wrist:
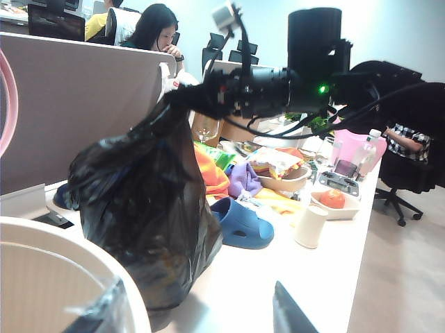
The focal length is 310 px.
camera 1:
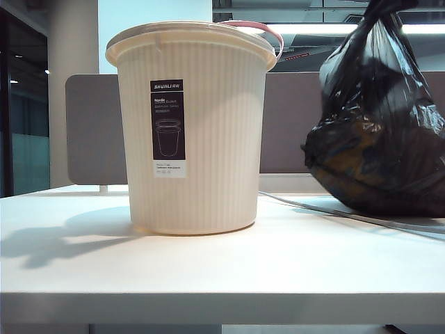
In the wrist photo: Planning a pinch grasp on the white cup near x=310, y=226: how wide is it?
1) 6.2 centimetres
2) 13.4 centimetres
1
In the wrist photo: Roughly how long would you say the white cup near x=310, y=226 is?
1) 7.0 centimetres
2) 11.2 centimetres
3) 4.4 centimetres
2
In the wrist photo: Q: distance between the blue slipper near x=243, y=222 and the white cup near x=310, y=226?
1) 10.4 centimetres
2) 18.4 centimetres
2
